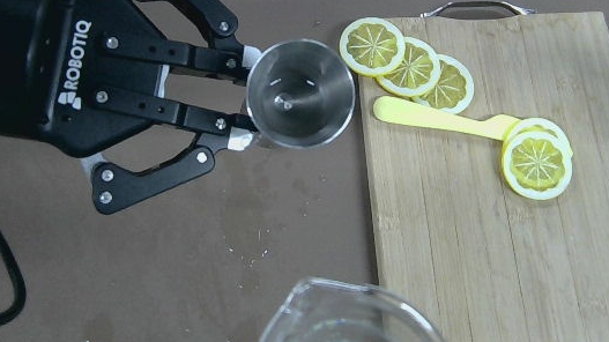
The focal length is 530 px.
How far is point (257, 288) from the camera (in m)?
0.425
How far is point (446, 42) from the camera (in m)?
0.487
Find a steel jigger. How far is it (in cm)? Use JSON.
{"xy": [302, 93], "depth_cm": 26.2}
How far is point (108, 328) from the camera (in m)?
0.409
